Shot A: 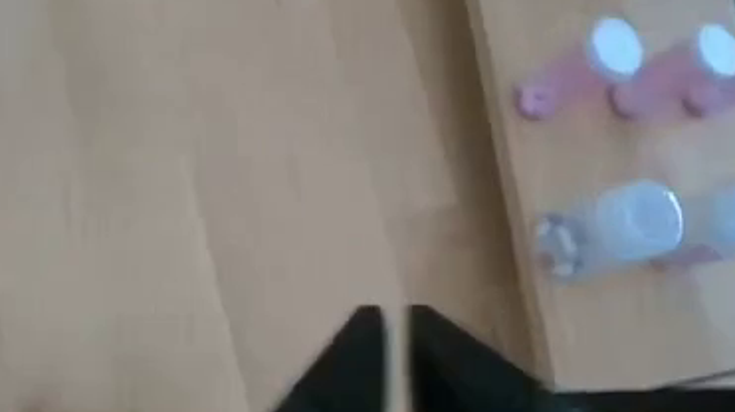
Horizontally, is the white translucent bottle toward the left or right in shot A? right
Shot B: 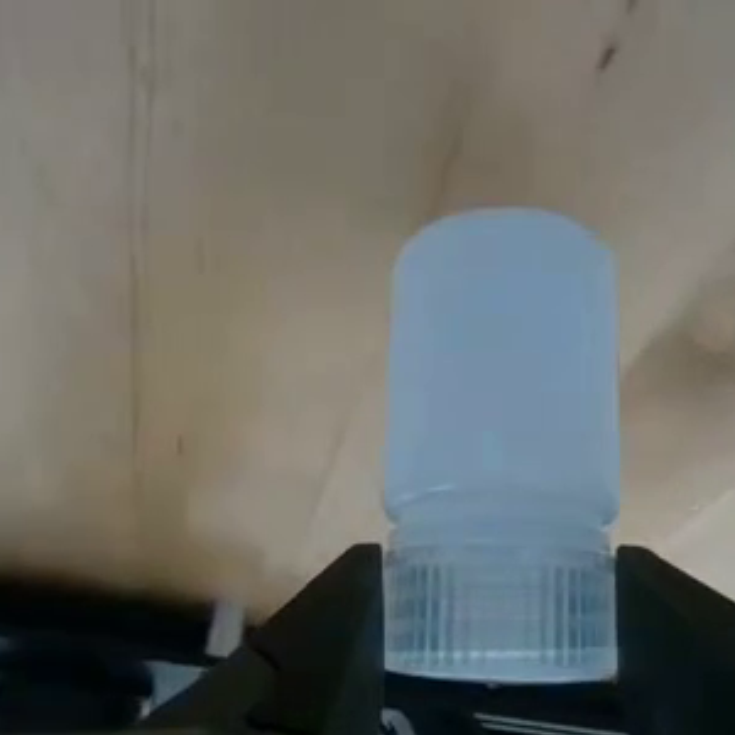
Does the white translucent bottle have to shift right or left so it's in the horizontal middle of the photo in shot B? left
